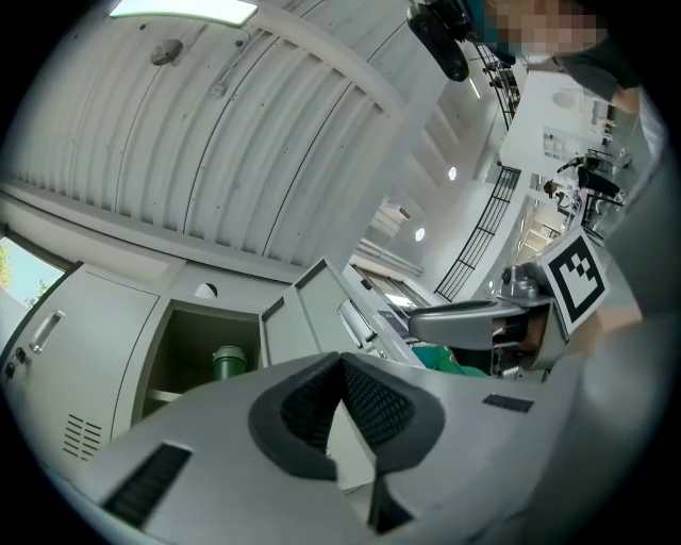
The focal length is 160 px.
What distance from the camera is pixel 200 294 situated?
38.0 cm

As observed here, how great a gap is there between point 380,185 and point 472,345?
4.561ft

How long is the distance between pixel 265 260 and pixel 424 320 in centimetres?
144.4

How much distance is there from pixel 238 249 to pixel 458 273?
21.702 ft

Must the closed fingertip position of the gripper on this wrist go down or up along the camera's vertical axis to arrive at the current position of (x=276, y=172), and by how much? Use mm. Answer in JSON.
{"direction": "up", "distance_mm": 810}

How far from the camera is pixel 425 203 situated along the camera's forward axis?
532.6cm

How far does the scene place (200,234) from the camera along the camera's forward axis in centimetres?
107.0

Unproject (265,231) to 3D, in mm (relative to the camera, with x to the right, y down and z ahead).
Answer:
(-630, -325, 1310)

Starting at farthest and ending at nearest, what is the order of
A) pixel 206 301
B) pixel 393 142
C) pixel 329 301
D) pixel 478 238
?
pixel 478 238 → pixel 393 142 → pixel 206 301 → pixel 329 301

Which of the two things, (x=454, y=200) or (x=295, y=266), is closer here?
(x=295, y=266)

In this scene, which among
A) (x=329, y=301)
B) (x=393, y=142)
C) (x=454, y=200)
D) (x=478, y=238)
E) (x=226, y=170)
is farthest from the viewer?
(x=454, y=200)

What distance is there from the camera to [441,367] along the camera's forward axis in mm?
840

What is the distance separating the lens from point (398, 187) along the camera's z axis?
4561 mm

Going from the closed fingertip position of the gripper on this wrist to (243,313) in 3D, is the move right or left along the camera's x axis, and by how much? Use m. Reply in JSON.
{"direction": "left", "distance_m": 0.265}

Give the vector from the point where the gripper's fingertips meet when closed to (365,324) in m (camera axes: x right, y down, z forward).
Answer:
(0.035, 0.033, 0.132)

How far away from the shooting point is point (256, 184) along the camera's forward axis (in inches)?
43.15

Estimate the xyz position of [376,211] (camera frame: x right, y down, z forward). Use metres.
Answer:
(0.337, -0.509, 1.353)

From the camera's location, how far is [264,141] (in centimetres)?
94.8

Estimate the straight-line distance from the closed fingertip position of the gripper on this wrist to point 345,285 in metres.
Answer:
0.205

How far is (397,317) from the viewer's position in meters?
1.952

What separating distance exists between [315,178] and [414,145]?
3.088 ft

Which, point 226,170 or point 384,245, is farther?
point 384,245

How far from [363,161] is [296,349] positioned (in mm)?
1529

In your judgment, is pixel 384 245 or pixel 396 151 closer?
pixel 396 151

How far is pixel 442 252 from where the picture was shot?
568.3 cm

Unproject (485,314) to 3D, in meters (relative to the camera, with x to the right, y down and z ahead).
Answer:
(0.119, 0.037, 0.100)

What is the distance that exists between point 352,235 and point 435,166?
19.093ft
